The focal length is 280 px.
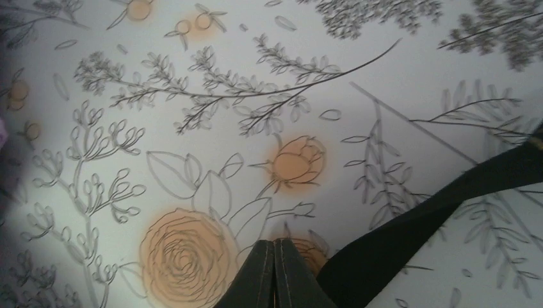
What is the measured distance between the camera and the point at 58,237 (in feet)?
0.371

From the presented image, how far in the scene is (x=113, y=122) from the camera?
4.42 inches

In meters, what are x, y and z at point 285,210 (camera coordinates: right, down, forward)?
(0.004, 0.019, 0.098)

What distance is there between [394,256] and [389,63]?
65 mm

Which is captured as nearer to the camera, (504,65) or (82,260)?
(504,65)

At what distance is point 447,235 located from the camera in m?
0.089

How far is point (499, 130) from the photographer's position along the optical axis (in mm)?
88

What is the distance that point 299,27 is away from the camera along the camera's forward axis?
10.2 centimetres

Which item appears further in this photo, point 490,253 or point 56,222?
point 56,222

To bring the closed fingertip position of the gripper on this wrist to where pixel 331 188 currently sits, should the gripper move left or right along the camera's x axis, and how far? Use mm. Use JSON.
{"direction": "right", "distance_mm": 19}

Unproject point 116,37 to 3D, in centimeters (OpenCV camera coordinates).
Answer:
(-6.6, -5.0, 11.5)

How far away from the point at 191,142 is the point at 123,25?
0.059m

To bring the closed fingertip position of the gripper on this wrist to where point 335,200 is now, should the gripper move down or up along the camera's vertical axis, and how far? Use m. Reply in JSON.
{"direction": "up", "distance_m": 0.019}

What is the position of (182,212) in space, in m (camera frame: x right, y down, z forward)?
(-0.034, 0.021, 0.105)

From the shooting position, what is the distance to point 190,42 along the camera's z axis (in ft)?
0.357

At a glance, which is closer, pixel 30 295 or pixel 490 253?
pixel 490 253

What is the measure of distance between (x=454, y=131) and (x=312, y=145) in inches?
1.85

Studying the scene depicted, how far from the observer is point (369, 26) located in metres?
0.098

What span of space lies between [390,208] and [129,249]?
99 millimetres

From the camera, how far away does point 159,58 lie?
0.111m

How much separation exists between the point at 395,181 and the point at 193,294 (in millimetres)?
83

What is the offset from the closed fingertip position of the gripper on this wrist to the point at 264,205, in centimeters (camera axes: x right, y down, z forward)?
(-0.5, -1.6, 0.4)

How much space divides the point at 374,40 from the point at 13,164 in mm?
158

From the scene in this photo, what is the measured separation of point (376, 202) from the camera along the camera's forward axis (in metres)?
0.093

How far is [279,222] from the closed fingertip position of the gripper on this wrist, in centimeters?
1.1
